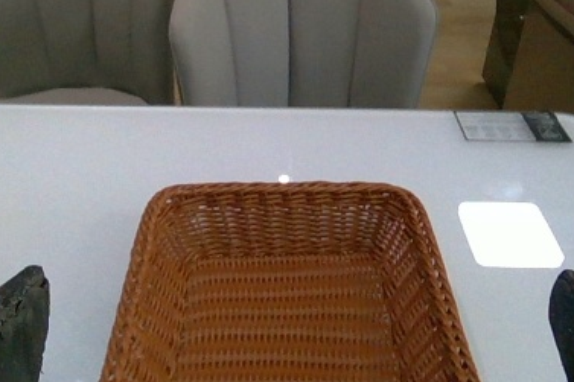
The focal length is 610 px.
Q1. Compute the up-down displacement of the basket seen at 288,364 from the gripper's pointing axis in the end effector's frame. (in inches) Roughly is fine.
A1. 12 down

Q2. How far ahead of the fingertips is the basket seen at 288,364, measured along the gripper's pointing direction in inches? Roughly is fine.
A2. 10

